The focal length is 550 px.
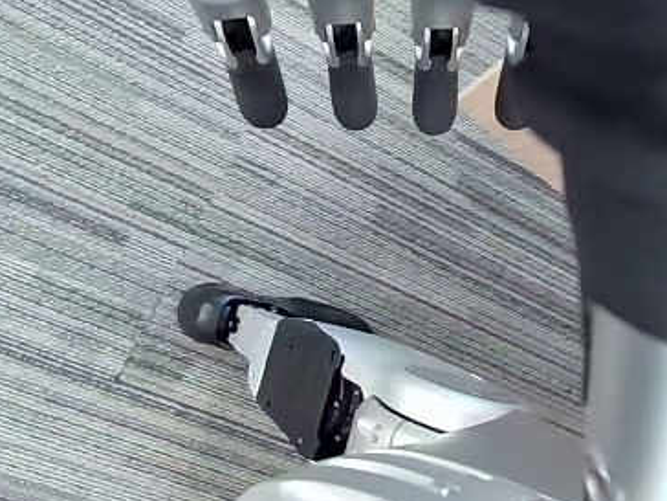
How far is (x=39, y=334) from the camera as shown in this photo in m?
0.532

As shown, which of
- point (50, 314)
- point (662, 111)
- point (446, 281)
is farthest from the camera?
point (446, 281)

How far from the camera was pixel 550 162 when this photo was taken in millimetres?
533

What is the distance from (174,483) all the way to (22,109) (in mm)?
361

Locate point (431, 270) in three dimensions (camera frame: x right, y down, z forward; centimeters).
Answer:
(10.8, 2.2, 59.7)

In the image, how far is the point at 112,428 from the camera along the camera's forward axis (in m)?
0.539

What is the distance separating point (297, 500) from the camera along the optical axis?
10.2 centimetres

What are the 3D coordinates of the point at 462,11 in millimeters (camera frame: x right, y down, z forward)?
(34, -63, 140)

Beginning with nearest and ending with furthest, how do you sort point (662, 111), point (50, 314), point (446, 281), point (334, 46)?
1. point (662, 111)
2. point (334, 46)
3. point (50, 314)
4. point (446, 281)

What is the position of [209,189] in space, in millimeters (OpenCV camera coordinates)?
(-117, -60, 562)

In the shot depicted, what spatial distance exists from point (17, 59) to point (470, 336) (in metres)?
0.509

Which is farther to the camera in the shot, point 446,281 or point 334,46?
point 446,281

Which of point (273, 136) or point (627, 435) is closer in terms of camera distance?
point (627, 435)

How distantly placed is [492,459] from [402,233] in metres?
0.478

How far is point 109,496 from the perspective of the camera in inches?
21.06

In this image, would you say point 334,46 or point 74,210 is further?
point 74,210

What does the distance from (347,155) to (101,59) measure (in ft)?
0.800

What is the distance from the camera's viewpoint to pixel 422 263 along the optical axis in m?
0.596

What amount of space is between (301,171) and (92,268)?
0.208m

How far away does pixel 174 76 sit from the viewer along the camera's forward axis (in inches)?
22.07

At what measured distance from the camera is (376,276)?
1.925ft

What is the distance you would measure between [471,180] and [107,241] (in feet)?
1.221

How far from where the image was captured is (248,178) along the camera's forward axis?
1.865ft
